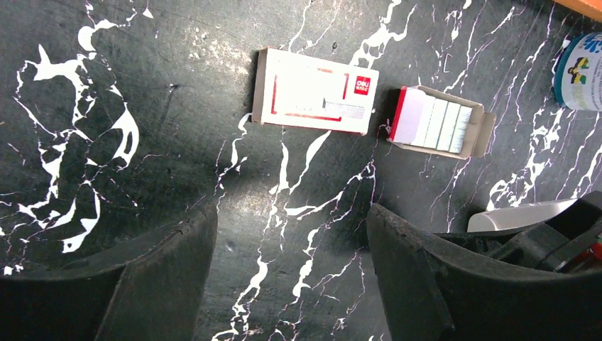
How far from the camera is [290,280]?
0.213 m

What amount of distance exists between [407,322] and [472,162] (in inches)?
7.89

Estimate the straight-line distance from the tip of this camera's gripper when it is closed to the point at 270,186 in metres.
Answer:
0.042

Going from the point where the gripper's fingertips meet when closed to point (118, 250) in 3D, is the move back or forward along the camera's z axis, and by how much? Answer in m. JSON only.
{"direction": "back", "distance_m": 0.061}

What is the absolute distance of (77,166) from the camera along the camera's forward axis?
0.477ft

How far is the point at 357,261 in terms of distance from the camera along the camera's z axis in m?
0.233

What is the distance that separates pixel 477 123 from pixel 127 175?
0.768 feet

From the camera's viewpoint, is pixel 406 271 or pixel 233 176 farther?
pixel 233 176

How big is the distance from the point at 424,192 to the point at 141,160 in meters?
0.201

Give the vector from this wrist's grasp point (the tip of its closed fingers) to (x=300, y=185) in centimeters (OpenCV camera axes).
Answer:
(0.6, -1.0, 4.6)

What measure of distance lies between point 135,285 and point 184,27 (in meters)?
0.123

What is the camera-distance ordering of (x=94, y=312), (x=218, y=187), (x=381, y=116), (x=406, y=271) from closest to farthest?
(x=94, y=312)
(x=406, y=271)
(x=218, y=187)
(x=381, y=116)

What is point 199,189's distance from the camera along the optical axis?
171 mm

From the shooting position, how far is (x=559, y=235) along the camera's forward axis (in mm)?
128

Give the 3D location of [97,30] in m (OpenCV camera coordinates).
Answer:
(-0.088, -0.064, 0.134)

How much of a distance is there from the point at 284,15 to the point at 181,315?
149 millimetres

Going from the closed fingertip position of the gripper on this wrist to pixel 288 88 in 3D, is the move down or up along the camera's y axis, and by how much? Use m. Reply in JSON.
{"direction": "up", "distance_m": 0.062}

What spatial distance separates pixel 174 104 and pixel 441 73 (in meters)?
0.179

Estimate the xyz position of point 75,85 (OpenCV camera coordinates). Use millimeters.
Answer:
(-99, -40, 137)

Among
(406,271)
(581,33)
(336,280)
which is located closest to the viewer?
(406,271)

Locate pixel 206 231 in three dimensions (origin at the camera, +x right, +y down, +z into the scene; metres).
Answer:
(-0.039, 0.025, 0.133)

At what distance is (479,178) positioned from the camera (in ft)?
0.862

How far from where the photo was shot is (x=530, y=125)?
27.1cm

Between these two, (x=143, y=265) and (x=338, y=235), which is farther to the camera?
(x=338, y=235)

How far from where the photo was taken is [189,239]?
11.1 centimetres

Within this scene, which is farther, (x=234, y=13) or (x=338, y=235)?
(x=338, y=235)

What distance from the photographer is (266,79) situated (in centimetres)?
15.3
